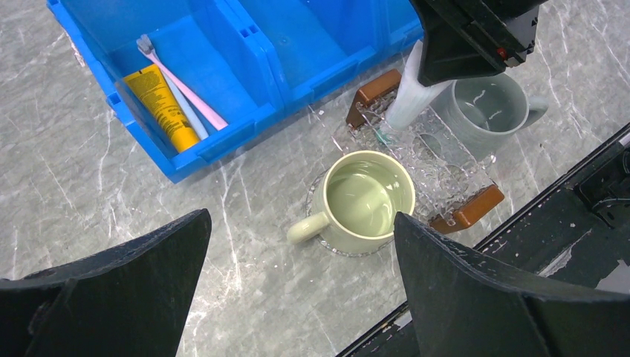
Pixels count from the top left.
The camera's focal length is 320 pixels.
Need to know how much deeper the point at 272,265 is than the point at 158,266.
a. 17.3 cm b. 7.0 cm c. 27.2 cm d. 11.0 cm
c
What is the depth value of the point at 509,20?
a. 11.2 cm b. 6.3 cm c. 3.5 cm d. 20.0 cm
d
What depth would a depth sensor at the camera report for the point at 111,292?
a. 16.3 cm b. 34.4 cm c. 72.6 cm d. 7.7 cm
d
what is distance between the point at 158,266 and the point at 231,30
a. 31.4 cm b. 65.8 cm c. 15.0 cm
a
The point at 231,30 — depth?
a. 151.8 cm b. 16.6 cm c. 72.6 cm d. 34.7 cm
d
